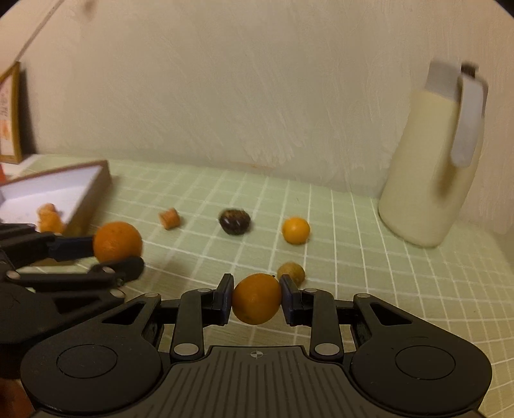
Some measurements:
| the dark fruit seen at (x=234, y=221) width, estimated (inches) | 1.5 |
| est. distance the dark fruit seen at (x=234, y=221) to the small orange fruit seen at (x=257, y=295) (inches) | 6.9 |
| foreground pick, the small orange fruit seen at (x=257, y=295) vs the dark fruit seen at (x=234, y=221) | small orange fruit |
